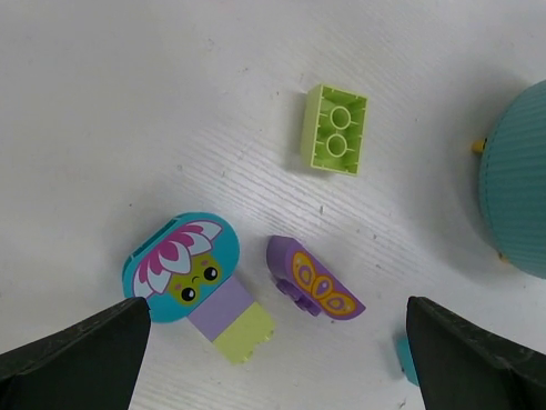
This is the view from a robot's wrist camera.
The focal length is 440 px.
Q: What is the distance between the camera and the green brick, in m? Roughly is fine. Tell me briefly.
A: Close to 0.25 m.
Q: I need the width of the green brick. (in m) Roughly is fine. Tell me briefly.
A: Looks like 0.04 m.
